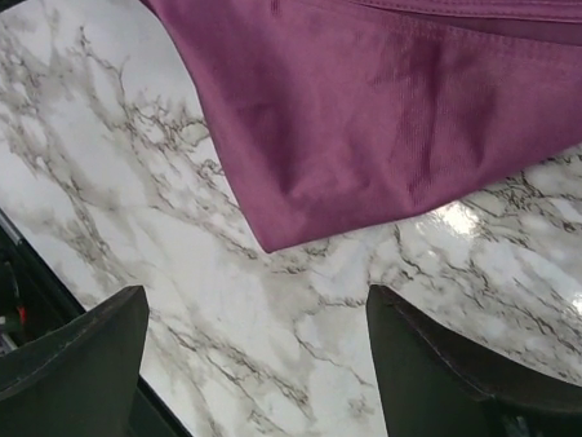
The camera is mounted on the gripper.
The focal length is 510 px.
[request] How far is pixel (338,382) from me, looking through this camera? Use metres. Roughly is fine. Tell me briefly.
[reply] The distance between the lens and pixel (338,382) is 0.30 m.
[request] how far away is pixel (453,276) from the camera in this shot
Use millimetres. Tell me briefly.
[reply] The camera is separated from pixel (453,276) by 245 mm.
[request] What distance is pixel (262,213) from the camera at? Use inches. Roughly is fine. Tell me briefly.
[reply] Measured from the camera, pixel (262,213) is 12 in away.
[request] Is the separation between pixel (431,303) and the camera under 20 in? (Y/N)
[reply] Y
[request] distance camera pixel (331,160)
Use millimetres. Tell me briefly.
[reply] Pixel (331,160) is at a depth of 268 mm.
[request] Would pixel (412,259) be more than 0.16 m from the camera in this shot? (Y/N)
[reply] Y
